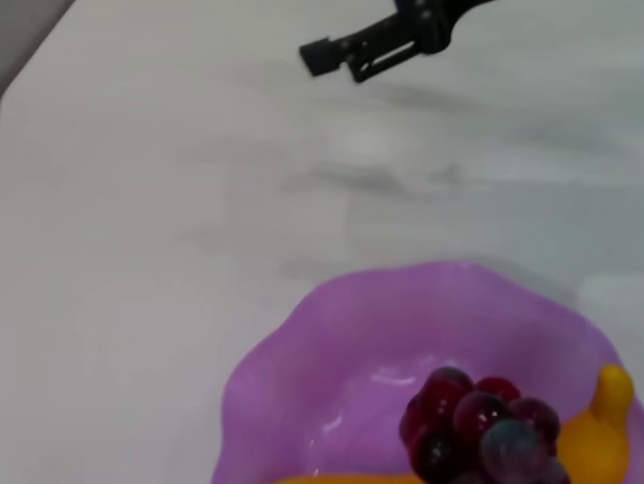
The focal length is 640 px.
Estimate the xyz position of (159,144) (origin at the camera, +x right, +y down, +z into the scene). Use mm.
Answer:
(-118, -71, 468)

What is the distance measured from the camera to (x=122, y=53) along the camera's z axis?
52.6 cm

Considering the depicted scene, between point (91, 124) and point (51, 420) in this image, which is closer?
point (51, 420)

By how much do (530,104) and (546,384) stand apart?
7.99 inches

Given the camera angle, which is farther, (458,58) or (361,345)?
(458,58)

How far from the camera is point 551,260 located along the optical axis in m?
0.374

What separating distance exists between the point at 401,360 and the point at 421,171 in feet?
0.440

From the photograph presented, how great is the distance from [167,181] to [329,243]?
0.427ft

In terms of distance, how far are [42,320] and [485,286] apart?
27.2 cm

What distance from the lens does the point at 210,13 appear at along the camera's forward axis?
0.535 meters

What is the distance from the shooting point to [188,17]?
536 mm

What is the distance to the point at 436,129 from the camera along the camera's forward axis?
0.437 meters

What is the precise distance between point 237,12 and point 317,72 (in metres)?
0.260

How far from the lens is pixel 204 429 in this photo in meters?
0.354

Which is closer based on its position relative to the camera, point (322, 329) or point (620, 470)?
point (620, 470)

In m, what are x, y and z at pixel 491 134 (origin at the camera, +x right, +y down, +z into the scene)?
(0.113, -0.071, 0.428)

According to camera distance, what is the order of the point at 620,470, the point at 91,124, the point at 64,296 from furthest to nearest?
1. the point at 91,124
2. the point at 64,296
3. the point at 620,470

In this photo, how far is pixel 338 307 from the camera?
35.0cm

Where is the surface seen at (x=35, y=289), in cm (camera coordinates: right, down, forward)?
(-18.7, 3.1, 41.9)

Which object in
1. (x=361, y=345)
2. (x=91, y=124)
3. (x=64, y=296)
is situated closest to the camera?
(x=361, y=345)

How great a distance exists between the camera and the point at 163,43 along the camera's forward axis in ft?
1.720

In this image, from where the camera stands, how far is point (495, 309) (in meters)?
0.335

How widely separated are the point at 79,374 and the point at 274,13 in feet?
1.044
